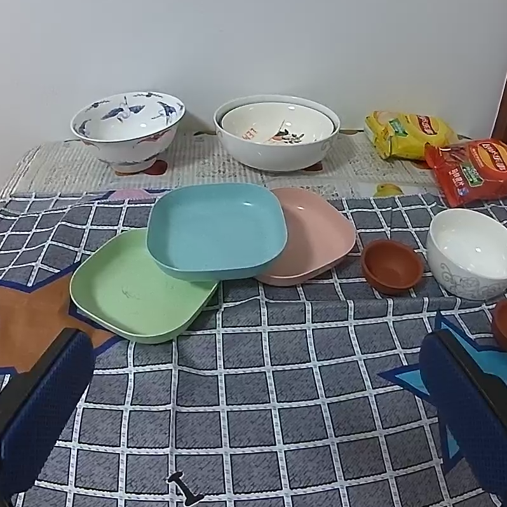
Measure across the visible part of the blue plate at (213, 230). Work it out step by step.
Actual size ≈ 14.5 cm
Edges: (147, 235), (286, 228)
Size in the image = sqrt((286 - 147)^2 + (235 - 228)^2) = 139 px
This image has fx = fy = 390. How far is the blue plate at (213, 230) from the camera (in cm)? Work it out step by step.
Distance = focal length * actual size / size in the image = 390 * 14.5 / 139 = 40.7 cm
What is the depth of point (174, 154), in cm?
63.2
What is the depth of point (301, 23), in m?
0.61
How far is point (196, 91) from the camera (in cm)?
66.3
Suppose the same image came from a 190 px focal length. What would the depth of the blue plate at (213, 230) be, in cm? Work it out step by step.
Distance = focal length * actual size / size in the image = 190 * 14.5 / 139 = 19.8 cm
